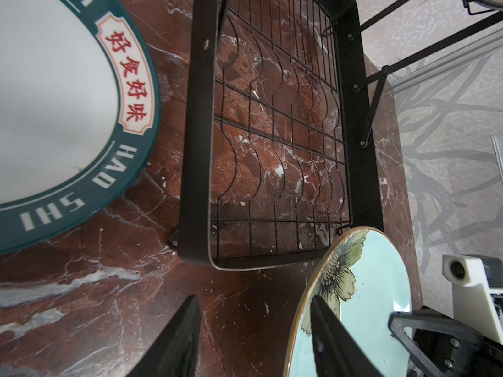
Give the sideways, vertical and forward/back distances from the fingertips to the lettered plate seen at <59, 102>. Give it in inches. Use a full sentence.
For the jaws to reach the lettered plate seen at <59, 102>, they need to travel 5.3 inches to the left, 2.8 inches up and 3.5 inches forward.

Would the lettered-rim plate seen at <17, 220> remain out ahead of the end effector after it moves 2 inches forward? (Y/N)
N

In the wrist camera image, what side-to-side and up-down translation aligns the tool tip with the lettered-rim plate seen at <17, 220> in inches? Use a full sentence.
Lining the jaws up with the lettered-rim plate seen at <17, 220> requires a translation of 5.2 inches to the left and 0.8 inches up.

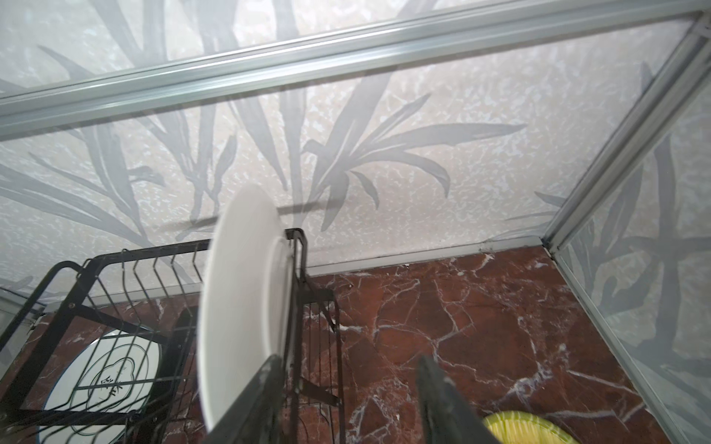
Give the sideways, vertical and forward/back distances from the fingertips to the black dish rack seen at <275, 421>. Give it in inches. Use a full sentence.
For the jaws to reach the black dish rack, they need to travel 1.0 inches to the left, 0.2 inches down and 0.6 inches back.

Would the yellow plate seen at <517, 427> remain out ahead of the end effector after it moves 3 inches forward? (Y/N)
Y

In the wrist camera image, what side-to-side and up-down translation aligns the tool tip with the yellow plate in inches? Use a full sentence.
Lining the jaws up with the yellow plate requires a translation of 9.0 inches to the right and 11.6 inches down.

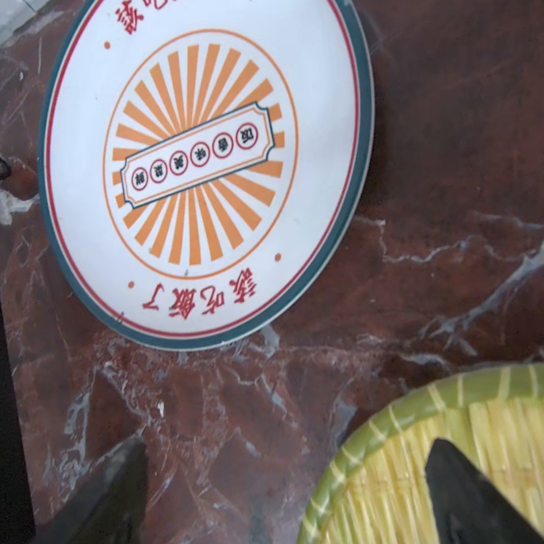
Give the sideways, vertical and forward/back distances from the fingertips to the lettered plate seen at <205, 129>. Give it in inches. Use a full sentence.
For the jaws to reach the lettered plate, they need to travel 1.6 inches to the left, 2.0 inches up and 4.8 inches forward.

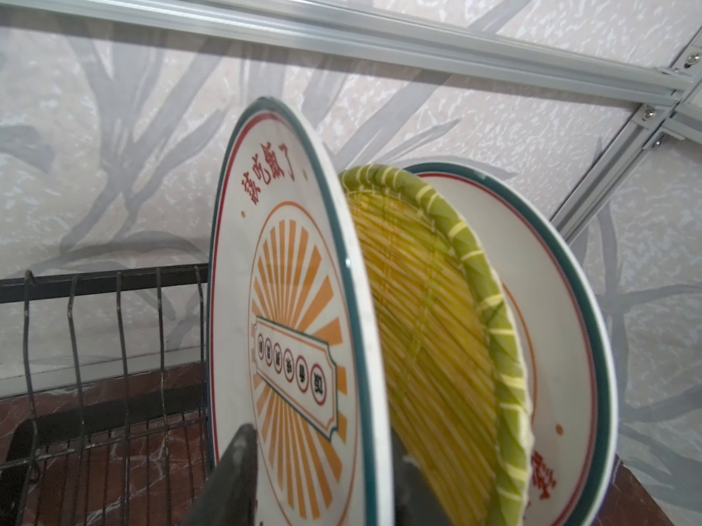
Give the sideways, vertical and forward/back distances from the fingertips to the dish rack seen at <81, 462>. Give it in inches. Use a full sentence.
For the jaws to reach the dish rack seen at <81, 462>, they need to travel 9.3 inches to the left, 10.1 inches down and 6.2 inches forward.

